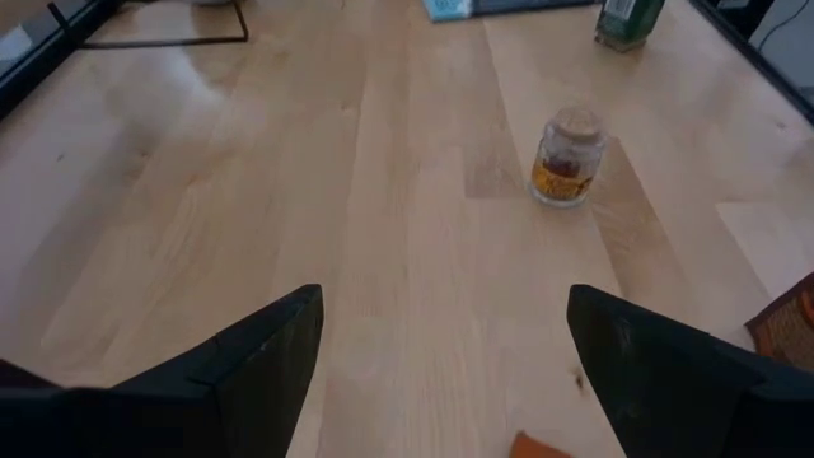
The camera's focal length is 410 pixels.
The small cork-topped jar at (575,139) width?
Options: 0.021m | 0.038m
0.038m
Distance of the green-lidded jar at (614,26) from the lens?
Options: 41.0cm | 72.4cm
41.0cm
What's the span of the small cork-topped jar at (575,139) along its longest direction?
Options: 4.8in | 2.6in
2.6in
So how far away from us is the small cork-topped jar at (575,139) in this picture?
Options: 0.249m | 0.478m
0.249m
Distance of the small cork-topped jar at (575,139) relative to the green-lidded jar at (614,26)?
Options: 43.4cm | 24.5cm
24.5cm
